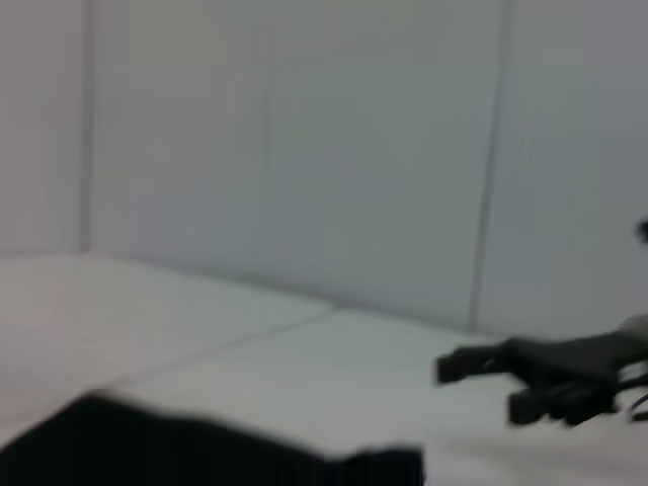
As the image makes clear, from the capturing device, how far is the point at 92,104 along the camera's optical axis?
110.2cm

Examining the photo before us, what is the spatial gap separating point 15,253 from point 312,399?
2.335ft

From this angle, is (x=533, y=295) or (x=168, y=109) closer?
(x=533, y=295)

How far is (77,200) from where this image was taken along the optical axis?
1.11m

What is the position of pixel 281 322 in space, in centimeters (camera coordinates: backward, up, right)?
(-80.3, -10.0, -4.6)

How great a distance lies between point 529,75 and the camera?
31.92 inches

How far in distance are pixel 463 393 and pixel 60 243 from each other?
791 millimetres

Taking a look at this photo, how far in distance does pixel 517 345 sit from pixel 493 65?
50.0cm

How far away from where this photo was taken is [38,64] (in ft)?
3.37

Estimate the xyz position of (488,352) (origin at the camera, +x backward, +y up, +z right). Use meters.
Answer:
(-0.449, -0.077, 0.124)

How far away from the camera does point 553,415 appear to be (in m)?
0.41

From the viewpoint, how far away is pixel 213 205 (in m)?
1.04

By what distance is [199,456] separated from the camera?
422 millimetres

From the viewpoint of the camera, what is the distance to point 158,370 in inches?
23.25

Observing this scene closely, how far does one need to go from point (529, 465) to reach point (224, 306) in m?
0.48

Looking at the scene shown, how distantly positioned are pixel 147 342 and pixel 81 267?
38.5 centimetres

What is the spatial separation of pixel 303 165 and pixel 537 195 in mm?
348

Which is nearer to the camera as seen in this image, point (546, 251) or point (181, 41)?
point (546, 251)

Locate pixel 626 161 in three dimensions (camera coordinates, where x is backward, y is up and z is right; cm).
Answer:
(-77.7, 10.6, 38.5)

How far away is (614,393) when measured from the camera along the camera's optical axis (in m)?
0.41

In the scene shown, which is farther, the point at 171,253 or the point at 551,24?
the point at 171,253
